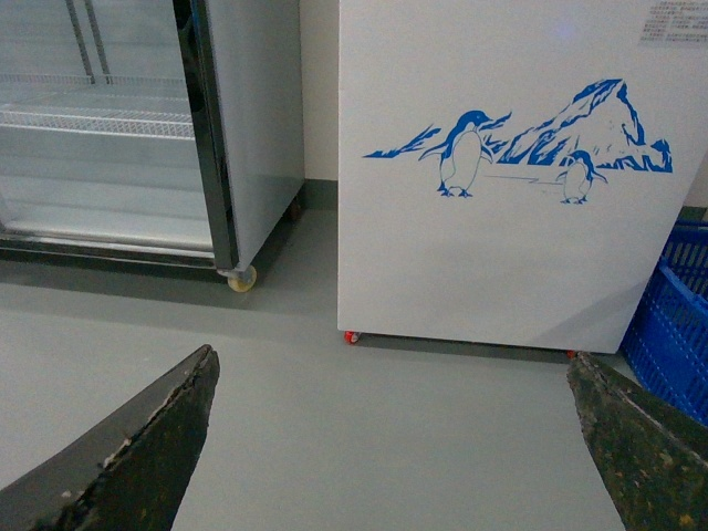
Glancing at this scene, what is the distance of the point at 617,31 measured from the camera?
0.52 metres

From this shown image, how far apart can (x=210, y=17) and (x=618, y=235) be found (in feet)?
2.18

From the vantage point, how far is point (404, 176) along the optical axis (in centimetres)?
64.0

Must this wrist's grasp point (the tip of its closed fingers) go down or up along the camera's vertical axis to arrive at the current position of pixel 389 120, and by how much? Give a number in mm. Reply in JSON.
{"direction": "up", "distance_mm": 229}

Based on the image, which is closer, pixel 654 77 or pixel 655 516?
pixel 655 516

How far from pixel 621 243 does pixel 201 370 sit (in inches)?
27.94

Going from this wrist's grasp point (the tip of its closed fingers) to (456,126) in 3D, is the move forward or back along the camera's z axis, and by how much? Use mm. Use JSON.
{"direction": "forward", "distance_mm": 493}

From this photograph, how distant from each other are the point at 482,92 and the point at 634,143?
0.21 metres

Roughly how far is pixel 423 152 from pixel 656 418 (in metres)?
0.58

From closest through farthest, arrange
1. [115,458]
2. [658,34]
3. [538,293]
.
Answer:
[115,458] → [658,34] → [538,293]

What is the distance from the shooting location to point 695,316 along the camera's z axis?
0.62 m

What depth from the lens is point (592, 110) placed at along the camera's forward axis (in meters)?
0.56

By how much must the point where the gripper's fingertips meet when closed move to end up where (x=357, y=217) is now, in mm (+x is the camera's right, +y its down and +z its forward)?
(-2, -106, 582)

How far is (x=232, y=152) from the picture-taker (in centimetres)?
74.0

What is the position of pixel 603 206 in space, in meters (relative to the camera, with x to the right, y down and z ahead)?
(0.356, -0.094, 0.624)

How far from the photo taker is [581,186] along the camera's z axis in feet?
2.01

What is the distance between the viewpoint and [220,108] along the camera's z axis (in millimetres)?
680

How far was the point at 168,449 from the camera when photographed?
78 mm

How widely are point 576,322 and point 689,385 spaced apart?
17.2cm

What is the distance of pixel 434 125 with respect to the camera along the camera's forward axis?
59.7cm

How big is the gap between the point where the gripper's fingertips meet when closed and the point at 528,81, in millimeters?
567

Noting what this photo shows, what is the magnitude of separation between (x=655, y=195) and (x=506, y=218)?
0.656 ft

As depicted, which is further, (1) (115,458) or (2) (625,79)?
(2) (625,79)

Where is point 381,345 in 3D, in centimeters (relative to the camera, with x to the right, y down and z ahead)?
(5.3, 14.2, 85.6)

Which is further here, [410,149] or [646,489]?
[410,149]

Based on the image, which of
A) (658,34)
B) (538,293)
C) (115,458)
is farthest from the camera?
(538,293)

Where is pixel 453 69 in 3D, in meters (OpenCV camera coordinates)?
(0.127, -0.259, 0.561)
